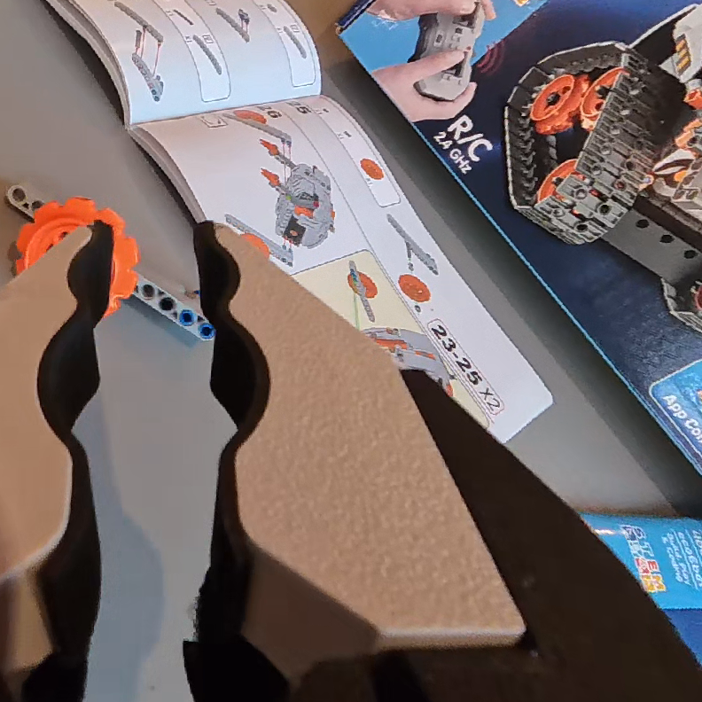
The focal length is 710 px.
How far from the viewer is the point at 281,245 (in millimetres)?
288

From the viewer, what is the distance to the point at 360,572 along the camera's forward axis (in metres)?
0.074

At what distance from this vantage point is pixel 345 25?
1.193 feet

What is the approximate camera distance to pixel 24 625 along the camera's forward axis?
6.6 centimetres

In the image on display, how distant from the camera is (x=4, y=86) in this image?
249mm

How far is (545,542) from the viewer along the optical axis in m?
0.081

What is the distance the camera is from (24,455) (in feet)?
0.250
